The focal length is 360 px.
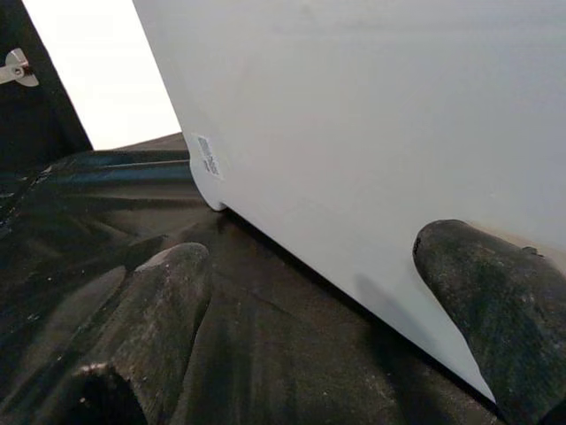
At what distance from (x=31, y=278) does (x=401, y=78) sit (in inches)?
12.12

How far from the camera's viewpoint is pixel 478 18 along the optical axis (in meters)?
0.076

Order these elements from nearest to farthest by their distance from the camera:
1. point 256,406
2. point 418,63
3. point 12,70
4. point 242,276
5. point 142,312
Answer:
point 142,312, point 418,63, point 256,406, point 242,276, point 12,70

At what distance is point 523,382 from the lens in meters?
0.064

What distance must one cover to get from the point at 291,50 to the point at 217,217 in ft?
0.700

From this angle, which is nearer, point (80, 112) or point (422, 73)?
point (422, 73)

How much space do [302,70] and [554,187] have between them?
8.6 centimetres

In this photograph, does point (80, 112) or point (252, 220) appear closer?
point (252, 220)

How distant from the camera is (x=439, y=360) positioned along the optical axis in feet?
0.524

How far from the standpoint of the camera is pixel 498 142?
8.4cm

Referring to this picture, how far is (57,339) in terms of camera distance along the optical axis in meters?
0.217

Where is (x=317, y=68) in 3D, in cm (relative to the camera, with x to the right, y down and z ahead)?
(1.0, -4.9, 12.3)

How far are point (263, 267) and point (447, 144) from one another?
178mm

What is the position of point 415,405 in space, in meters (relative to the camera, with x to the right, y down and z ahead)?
(0.054, 0.082, 0.154)

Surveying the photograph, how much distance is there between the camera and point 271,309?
0.216 m

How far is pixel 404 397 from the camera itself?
0.157 metres

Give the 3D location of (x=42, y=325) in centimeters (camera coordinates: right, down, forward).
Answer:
(-15.9, 7.2, 23.1)

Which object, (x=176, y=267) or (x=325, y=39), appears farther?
(x=325, y=39)

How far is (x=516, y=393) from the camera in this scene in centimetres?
6.6

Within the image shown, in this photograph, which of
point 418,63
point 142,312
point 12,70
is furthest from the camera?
point 12,70

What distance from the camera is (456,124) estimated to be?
9.1 centimetres

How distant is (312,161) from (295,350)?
99mm

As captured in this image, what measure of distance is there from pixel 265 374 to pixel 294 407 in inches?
0.89
